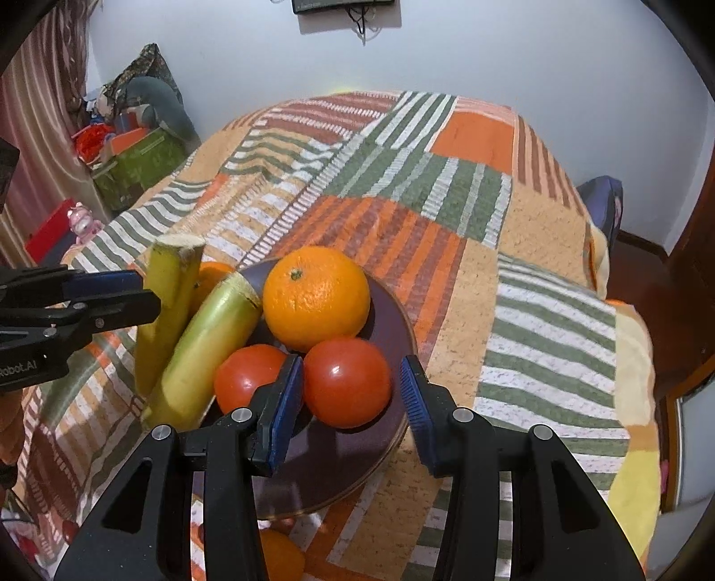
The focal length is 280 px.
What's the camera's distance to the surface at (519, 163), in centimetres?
About 30 centimetres.
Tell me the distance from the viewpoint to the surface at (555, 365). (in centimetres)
About 15 centimetres.
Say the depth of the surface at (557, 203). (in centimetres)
About 26 centimetres.
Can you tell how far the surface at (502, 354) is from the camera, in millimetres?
About 156 millimetres.
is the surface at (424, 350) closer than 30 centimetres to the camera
Yes.
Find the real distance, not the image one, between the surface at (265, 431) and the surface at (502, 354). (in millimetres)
About 150 millimetres.
